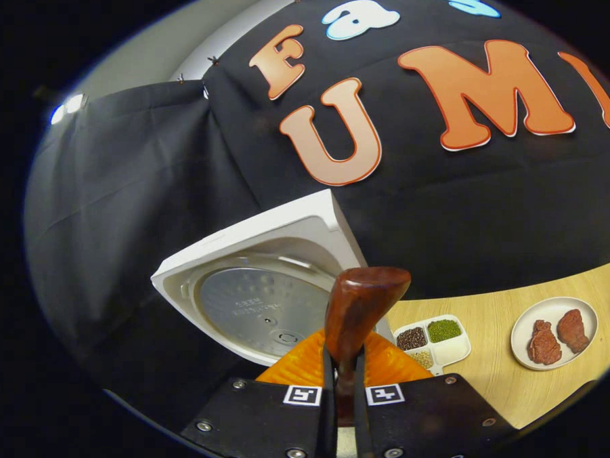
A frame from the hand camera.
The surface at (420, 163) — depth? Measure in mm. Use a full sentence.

The surface at (420, 163) has a depth from the camera of 459 mm.

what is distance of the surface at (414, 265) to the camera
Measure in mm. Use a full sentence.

The depth at the surface at (414, 265) is 602 mm.

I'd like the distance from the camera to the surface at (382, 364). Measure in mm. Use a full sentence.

The distance between the lens and the surface at (382, 364) is 80 mm.

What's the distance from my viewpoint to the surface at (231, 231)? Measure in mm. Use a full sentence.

From where the picture was taken, the surface at (231, 231) is about 176 mm away.

